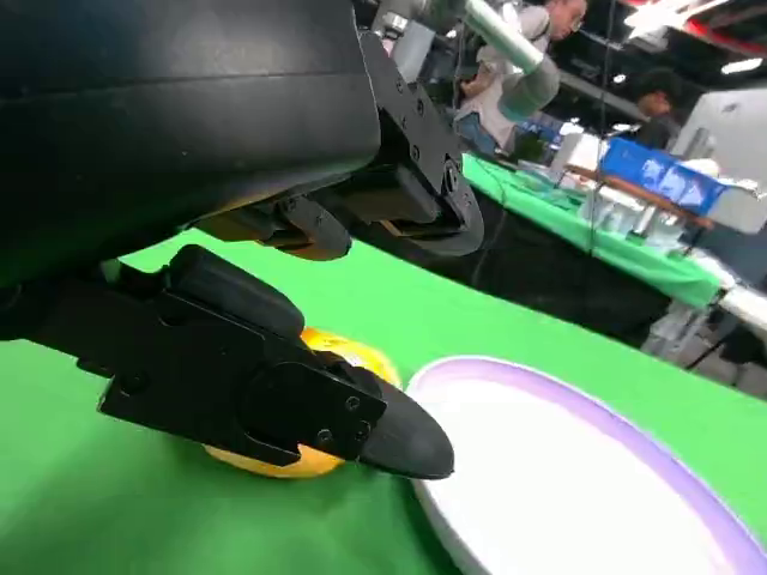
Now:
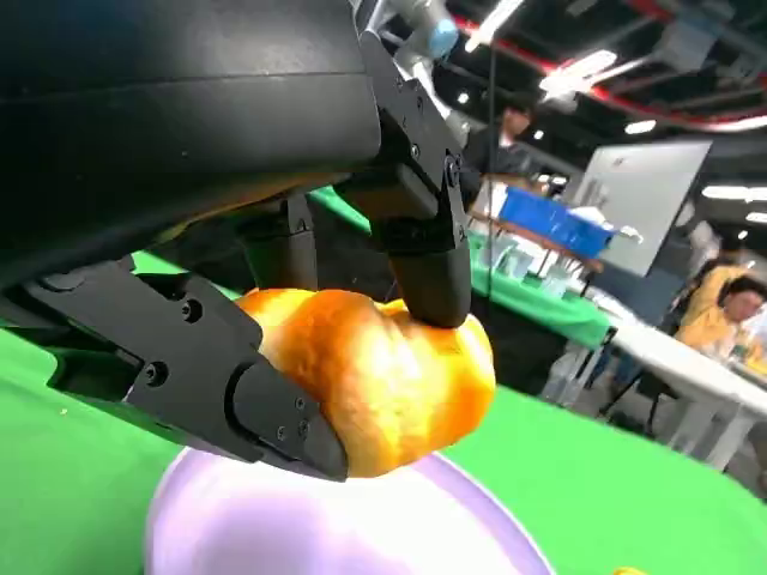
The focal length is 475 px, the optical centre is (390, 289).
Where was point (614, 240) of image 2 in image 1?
[723, 195]
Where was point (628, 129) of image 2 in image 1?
[726, 69]
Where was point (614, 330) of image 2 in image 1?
[724, 291]
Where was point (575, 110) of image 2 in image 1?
[665, 50]
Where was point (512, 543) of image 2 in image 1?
[696, 492]
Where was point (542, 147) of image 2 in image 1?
[621, 94]
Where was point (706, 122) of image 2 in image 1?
out of view
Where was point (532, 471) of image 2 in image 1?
[677, 427]
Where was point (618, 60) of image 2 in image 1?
out of view
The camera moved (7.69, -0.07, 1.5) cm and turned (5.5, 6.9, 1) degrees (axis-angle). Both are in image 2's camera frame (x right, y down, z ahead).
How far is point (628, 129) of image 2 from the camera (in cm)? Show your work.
Same point in image 1: (726, 69)
Lens distortion: small
Without the rotation = (726, 69) rotated by (-5.5, -6.9, -1) degrees = (633, 131)
Shift in x = 633 - 628 = 5 px, too small to triangulate
Estimated depth ≈ 527.4 cm
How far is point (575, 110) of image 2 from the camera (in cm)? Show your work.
Same point in image 1: (665, 50)
Lens distortion: small
Without the rotation = (665, 50) rotated by (-5.5, -6.9, -1) degrees = (581, 113)
Shift in x = 581 - 575 = 6 px, too small to triangulate
Estimated depth ≈ 537.0 cm
